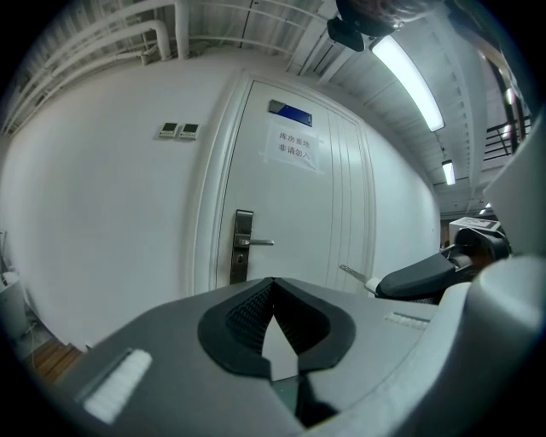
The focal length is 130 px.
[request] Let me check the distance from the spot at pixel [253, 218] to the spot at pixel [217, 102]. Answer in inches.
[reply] 25.0
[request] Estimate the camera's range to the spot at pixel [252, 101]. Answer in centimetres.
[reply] 58.4
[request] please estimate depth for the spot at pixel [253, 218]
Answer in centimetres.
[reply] 54.6
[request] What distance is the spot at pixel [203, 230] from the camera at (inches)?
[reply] 18.2
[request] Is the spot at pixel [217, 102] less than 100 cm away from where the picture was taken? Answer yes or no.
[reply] yes
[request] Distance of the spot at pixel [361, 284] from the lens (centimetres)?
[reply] 73.6
